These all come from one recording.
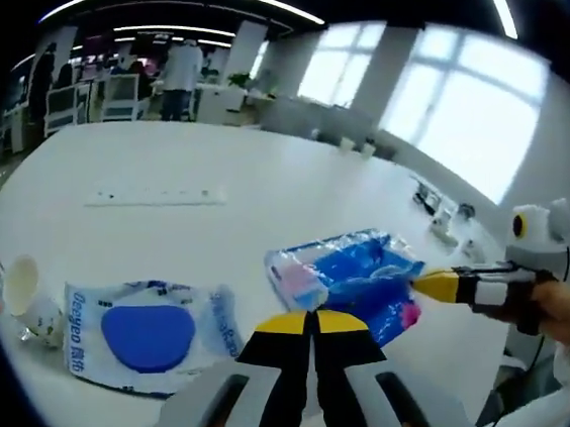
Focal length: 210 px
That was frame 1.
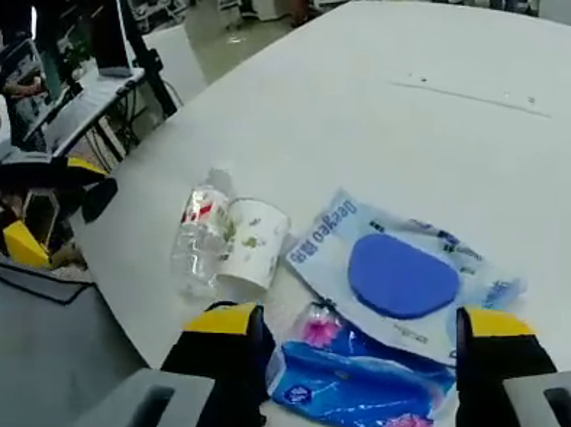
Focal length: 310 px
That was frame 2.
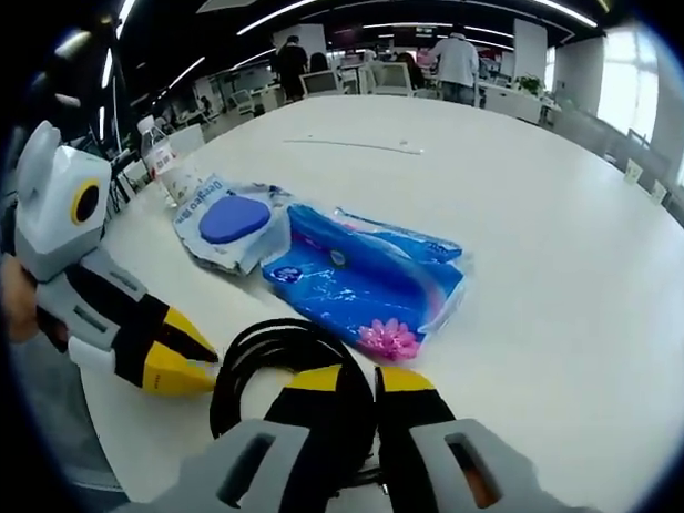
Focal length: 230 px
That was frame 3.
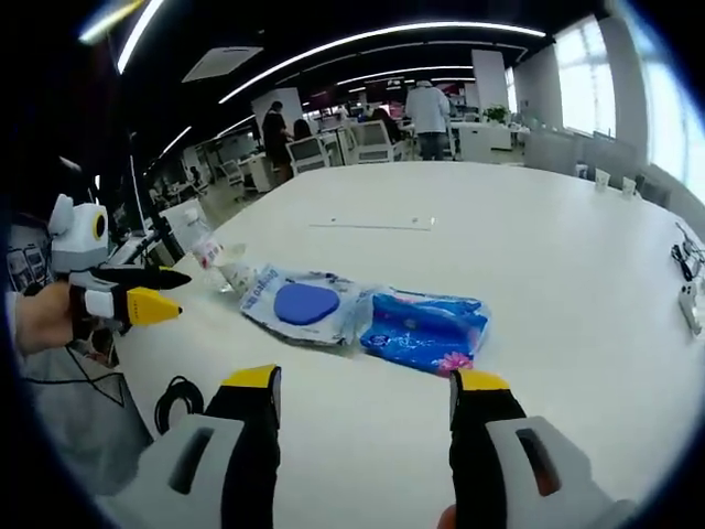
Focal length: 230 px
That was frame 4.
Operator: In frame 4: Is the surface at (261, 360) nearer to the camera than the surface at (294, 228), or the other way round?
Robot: The surface at (261, 360)
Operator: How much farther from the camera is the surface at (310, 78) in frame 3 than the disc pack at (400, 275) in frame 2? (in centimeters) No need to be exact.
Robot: 188cm
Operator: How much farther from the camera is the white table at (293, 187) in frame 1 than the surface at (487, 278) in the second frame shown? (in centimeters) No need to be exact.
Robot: 32cm
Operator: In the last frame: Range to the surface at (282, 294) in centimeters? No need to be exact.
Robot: Around 35cm
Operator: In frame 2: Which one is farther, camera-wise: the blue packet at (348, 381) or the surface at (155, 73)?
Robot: The surface at (155, 73)
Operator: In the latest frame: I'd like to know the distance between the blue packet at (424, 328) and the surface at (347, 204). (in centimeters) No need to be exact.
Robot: Around 47cm
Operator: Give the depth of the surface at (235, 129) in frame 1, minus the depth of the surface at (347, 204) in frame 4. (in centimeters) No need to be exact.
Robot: 22cm
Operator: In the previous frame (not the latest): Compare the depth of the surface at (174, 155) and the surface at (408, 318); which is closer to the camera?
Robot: The surface at (408, 318)
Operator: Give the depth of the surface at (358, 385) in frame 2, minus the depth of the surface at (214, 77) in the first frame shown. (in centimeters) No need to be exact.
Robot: -401cm
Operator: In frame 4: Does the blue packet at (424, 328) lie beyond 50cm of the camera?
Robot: No
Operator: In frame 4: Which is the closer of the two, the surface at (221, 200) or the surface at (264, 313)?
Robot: The surface at (264, 313)
